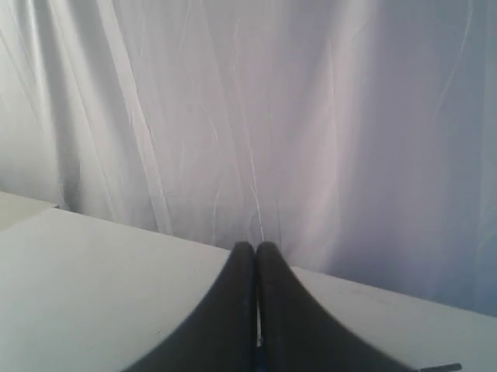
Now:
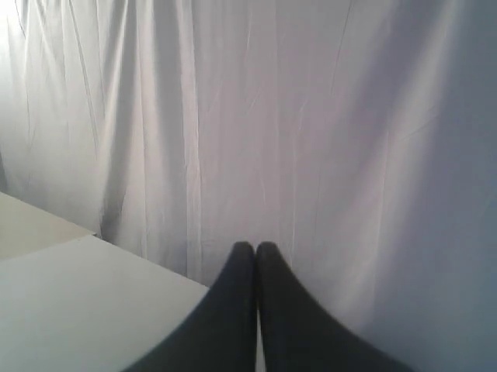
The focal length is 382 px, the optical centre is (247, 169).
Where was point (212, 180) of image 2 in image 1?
[161, 131]
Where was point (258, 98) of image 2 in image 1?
[189, 32]
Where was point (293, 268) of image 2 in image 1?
[257, 206]
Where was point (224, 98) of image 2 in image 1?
[153, 38]
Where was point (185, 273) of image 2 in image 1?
[156, 229]
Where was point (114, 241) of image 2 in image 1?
[79, 208]
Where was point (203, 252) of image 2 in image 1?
[169, 205]
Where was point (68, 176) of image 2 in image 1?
[17, 151]
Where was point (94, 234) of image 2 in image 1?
[55, 206]
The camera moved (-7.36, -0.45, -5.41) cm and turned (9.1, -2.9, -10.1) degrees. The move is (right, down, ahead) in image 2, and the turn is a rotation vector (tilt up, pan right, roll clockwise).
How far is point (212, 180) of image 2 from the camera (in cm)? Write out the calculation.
Match in image 1: (161, 131)
Lens distortion: small
With the camera's turn undone = (161, 131) rotated by (-9.1, 2.9, 10.1) degrees = (184, 179)
Parallax in x = 184 - 212 = -28 px
Pixels from centre = 184 - 247 = -63 px
Depth = (focal length × move right - pixels from centre × move ahead) / parallax = (382 × (-7.36) - (-63) × (-5.41)) / (-28) = (-2811.52 - 340.83) / (-28) = -3152.35 / (-28) = 112.6 cm
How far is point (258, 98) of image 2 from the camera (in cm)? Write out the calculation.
Match in image 1: (189, 32)
Lens distortion: small
With the camera's turn undone = (189, 32) rotated by (-9.1, 2.9, 10.1) degrees = (229, 92)
Parallax in x = 229 - 258 = -29 px
Pixels from centre = 229 - 247 = -18 px
Depth = (focal length × move right - pixels from centre × move ahead) / parallax = (382 × (-7.36) - (-18) × (-5.41)) / (-29) = (-2811.52 - 97.38) / (-29) = -2908.9 / (-29) = 100.3 cm
